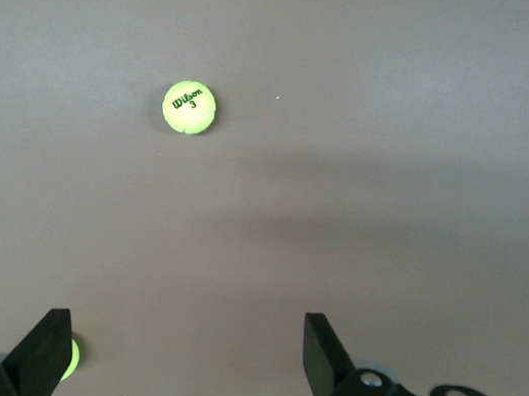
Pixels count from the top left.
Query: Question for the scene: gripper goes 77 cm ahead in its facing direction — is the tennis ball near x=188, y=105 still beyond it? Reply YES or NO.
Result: NO
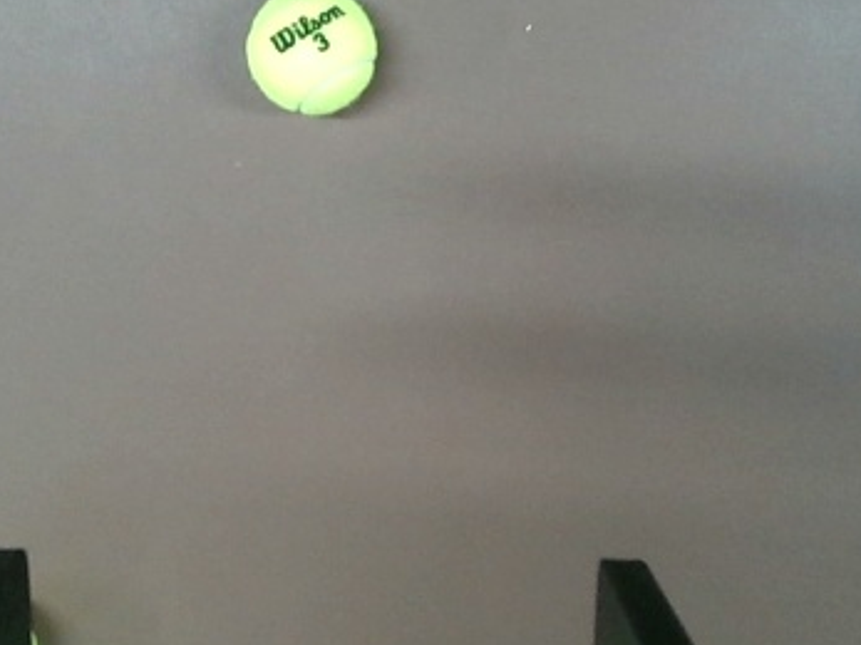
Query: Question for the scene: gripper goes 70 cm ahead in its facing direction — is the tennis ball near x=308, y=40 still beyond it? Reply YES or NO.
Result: NO
